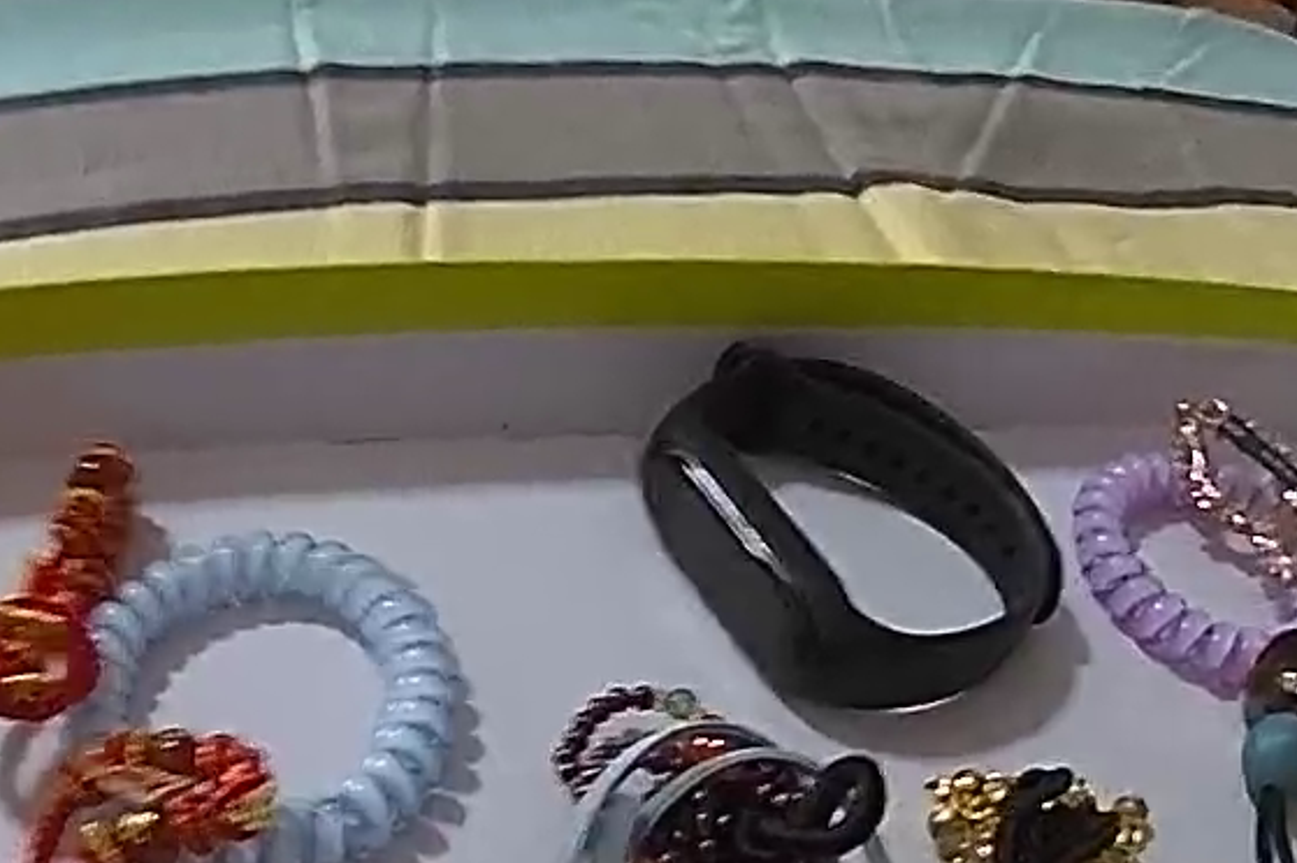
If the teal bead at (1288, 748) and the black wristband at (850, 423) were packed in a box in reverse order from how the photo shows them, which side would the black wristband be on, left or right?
right
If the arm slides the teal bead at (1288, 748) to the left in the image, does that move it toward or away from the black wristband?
toward
